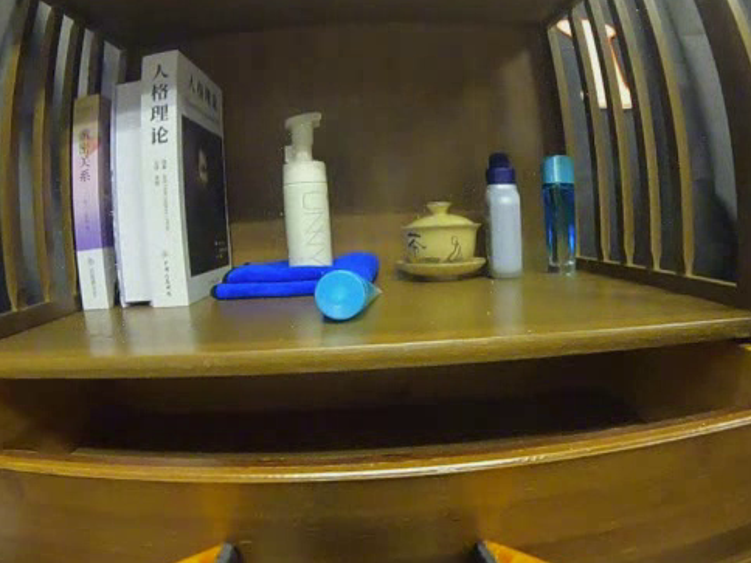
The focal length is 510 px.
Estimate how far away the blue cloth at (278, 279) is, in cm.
47.0
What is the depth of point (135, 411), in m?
0.462
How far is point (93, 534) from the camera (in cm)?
14.1
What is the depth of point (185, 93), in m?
0.398
